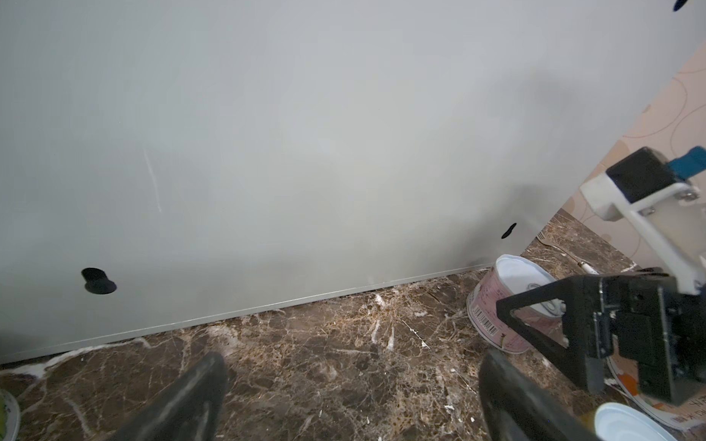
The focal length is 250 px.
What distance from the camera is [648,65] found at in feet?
0.701

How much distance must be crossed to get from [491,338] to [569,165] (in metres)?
0.186

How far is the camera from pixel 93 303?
0.534 feet

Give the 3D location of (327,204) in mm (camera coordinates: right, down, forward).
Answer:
(-18, -11, 181)

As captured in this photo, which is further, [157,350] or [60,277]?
[157,350]

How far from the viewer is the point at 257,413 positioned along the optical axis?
0.180 m

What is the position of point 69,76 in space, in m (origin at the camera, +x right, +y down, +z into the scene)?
(-0.108, -0.051, 0.096)

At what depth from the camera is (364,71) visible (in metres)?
0.134

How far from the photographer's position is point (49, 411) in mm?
156

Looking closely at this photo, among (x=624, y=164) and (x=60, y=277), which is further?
(x=624, y=164)

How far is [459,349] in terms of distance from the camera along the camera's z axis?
255 millimetres

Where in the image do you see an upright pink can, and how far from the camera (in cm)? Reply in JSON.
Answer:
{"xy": [482, 298], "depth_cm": 27.7}

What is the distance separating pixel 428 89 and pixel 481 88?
0.042m

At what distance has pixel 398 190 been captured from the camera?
0.198 meters

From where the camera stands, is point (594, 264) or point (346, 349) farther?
point (594, 264)

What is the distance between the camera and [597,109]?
0.738 feet

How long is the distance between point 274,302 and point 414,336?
0.139 meters

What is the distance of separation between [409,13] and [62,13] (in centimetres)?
13.6
